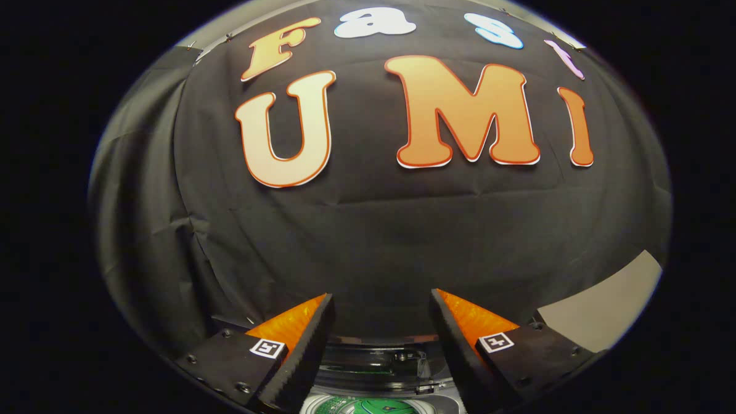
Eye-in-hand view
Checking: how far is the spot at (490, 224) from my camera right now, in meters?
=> It's about 0.439m away.
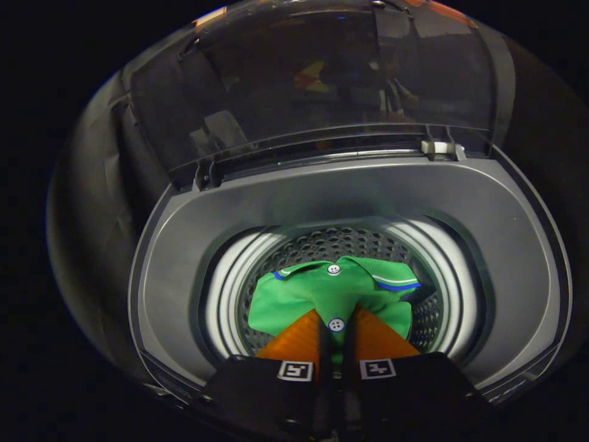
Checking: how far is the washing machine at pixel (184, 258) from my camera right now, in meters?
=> It's about 0.192m away.
